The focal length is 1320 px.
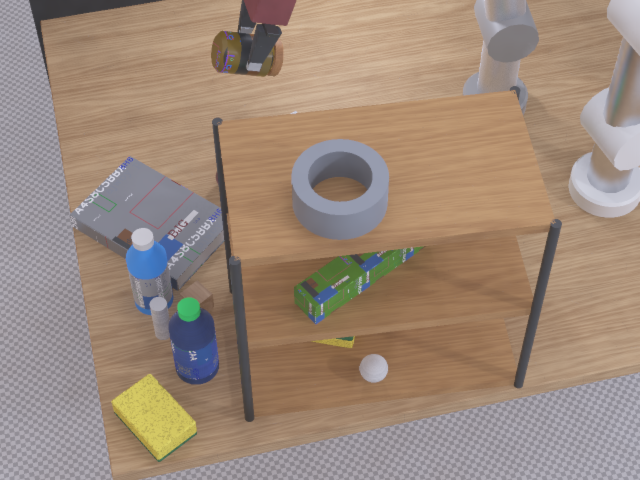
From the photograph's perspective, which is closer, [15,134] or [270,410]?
[270,410]

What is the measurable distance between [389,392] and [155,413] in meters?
0.326

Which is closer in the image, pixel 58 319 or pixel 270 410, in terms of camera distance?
pixel 270 410

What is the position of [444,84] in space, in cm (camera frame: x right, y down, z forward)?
(20.9, -26.1, 221.2)

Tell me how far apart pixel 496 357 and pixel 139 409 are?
1.669ft

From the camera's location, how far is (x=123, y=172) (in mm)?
2062

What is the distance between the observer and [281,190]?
159.4 centimetres

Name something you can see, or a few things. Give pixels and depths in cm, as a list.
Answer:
- bottle [148,270]: 185.1 cm

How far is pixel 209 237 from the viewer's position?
1987mm

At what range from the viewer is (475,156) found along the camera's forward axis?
1625mm

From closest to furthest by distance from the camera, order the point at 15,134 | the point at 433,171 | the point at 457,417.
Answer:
the point at 433,171 < the point at 457,417 < the point at 15,134

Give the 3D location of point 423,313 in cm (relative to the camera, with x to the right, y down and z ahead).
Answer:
(13.4, 9.5, 170.6)

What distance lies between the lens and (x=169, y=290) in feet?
6.304

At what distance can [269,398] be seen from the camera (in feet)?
6.035

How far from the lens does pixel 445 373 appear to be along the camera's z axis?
6.111ft

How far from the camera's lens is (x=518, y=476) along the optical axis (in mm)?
2592

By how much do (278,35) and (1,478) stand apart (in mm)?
1178

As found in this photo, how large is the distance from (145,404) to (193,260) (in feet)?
0.823
